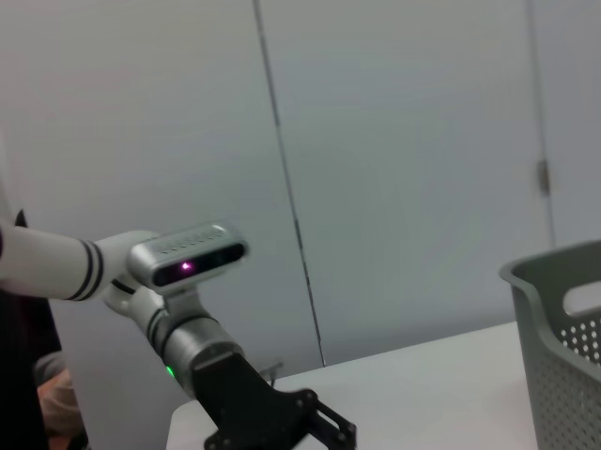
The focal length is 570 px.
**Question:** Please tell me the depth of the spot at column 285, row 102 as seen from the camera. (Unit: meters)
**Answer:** 0.783 m.

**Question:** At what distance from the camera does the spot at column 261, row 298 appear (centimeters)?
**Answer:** 84.3 cm.

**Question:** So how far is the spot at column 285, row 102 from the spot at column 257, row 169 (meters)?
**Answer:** 0.100 m.

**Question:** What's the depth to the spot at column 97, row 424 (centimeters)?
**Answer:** 88.4 cm.

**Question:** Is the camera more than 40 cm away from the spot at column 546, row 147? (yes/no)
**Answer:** Yes.

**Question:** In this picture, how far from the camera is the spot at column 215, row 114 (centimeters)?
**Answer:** 78.2 cm.

